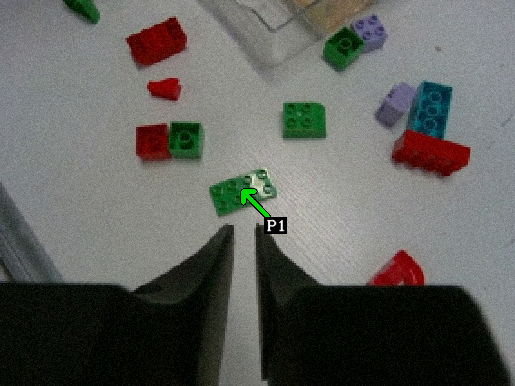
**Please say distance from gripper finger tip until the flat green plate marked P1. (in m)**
Approximately 0.175 m

